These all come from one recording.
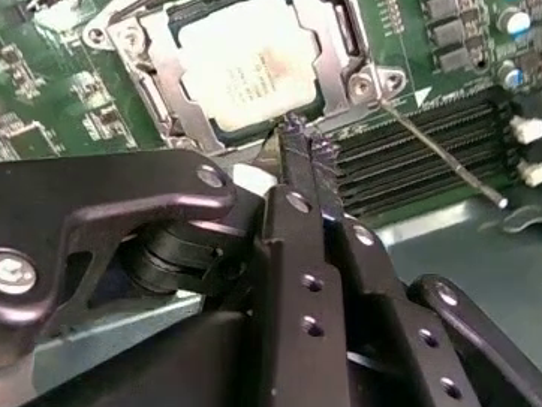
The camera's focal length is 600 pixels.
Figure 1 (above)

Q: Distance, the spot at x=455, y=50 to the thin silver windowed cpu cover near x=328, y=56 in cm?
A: 4.5
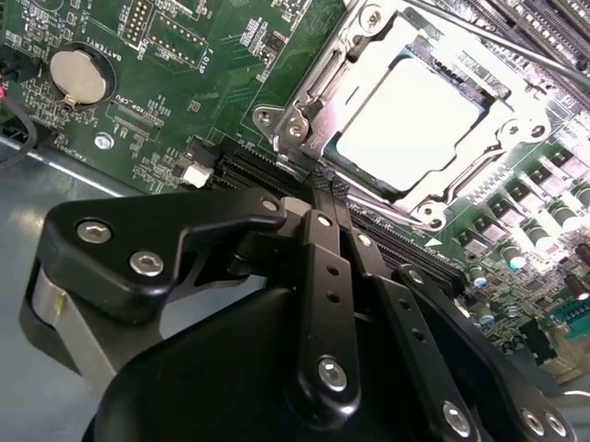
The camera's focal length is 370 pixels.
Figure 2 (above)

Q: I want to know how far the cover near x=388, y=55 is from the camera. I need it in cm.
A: 12.4
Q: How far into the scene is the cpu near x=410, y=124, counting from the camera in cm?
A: 13.7
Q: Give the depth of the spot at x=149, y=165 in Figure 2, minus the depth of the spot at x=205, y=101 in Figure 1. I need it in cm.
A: -5.4
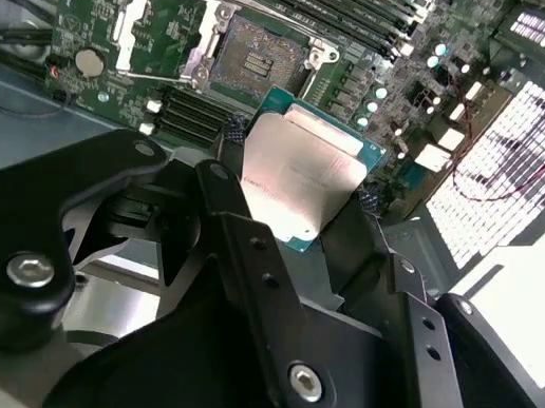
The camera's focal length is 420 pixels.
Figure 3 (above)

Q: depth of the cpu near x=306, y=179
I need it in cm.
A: 14.7
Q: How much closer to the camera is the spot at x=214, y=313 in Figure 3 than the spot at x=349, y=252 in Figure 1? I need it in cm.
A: 4.2
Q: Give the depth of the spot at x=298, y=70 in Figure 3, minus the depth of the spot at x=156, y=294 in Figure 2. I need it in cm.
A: 24.0
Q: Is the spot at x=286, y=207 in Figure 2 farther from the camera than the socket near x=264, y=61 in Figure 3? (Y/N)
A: N.
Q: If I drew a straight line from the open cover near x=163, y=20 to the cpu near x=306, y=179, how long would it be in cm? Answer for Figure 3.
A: 20.8
